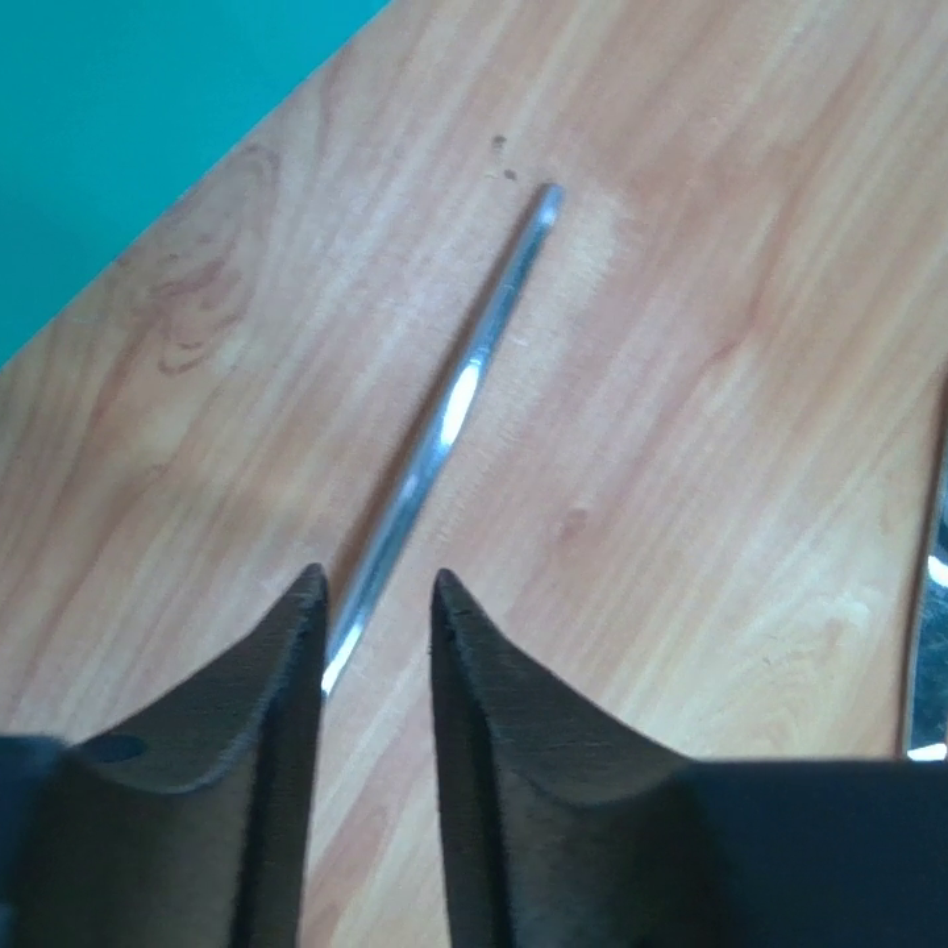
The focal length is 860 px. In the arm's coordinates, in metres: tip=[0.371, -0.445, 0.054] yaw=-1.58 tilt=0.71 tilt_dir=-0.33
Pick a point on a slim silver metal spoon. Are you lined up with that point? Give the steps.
Slim silver metal spoon: pixel (946, 603)
Spot straight below the gripper: (332, 535)
Offset right in the picture ≈ 0.175 m
Offset up in the picture ≈ -0.030 m
Picture right, in the arm's axes = (cos(yaw), sin(yaw)) = (cos(-1.58), sin(-1.58)) = (-0.009, -1.000)
Picture up, in the arm's axes = (-sin(yaw), cos(yaw)) = (1.000, -0.009)
Move = offset right * picture right + offset up * picture up = 0.175 * (-0.009, -1.000) + (-0.030) * (1.000, -0.009) = (-0.032, -0.175) m
Goal = tip + move = (0.371, -0.445) + (-0.032, -0.175) = (0.339, -0.620) m
Length of the move = sqrt((-0.032)^2 + (-0.175)^2) = 0.178 m
Lined up (within 0.02 m)? 0.178 >= 0.02, so no
